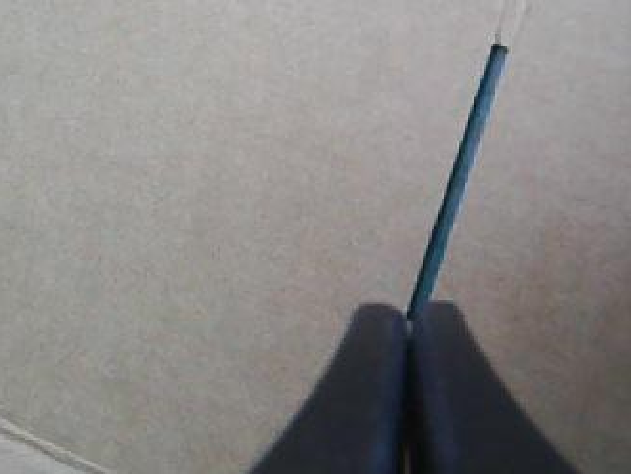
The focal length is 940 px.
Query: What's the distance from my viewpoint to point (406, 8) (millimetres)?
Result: 192 millimetres.
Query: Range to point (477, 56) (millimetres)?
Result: 189 millimetres.
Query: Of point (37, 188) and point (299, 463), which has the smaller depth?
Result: Point (299, 463).
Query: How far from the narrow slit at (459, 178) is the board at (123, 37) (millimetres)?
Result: 83 millimetres.
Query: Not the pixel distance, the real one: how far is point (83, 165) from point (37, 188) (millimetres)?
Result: 13 millimetres.
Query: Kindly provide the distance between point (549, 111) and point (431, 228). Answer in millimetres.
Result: 34 millimetres.
